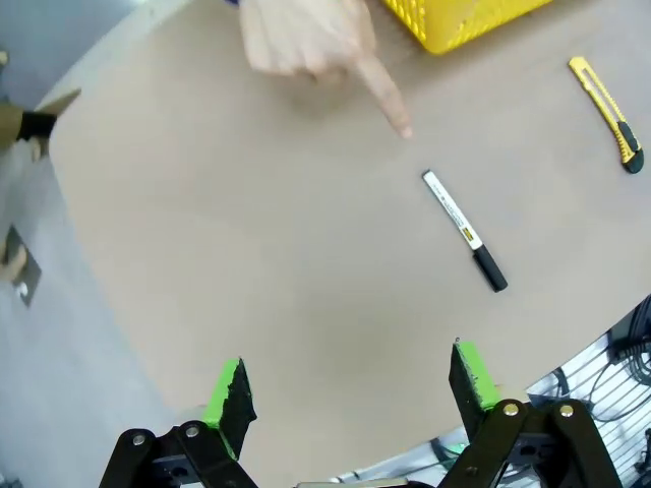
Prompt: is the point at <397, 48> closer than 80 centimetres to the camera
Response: yes

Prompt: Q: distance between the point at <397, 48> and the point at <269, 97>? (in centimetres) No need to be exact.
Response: 14 centimetres

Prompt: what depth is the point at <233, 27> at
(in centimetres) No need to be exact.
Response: 36 centimetres

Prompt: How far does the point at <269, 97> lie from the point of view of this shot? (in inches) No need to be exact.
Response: 14 inches

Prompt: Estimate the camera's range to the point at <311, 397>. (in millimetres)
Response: 375 millimetres

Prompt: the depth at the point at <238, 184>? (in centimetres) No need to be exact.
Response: 37 centimetres

